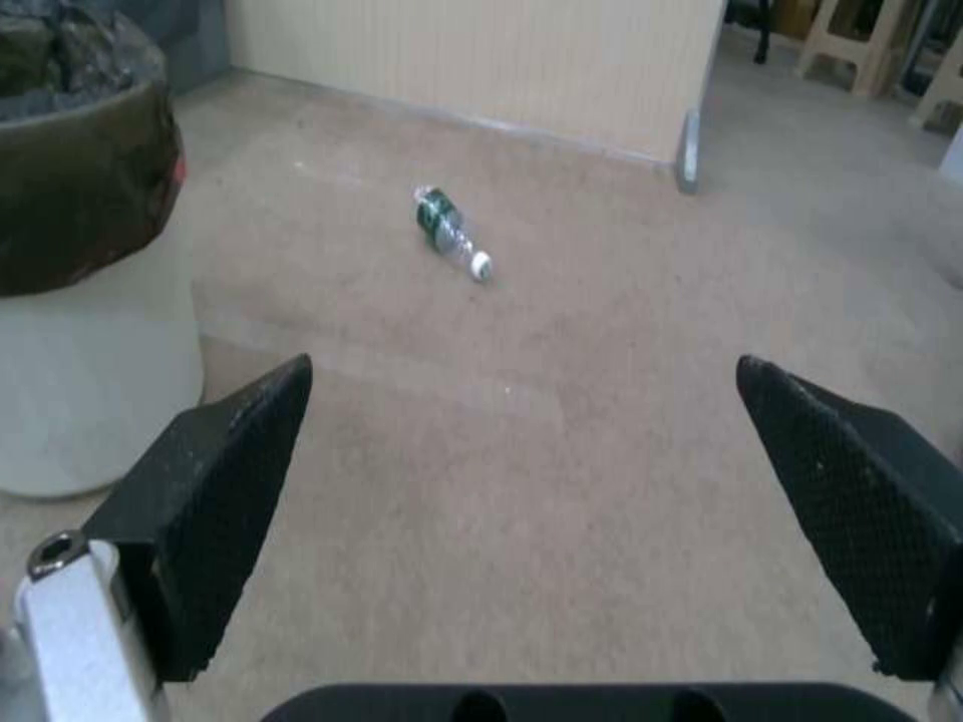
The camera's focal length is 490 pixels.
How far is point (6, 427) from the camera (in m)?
0.37
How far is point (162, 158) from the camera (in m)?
0.39
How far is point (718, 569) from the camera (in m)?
0.46
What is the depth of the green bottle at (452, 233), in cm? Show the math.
True size ≈ 5.8 cm
Edge pixels: (433, 247), (464, 226)
Size in the image = √((464 − 433)² + (247 − 226)²) = 37 px
Depth = focal length × true size / size in the image = 490 × 5.8 / 37 = 76.8 cm
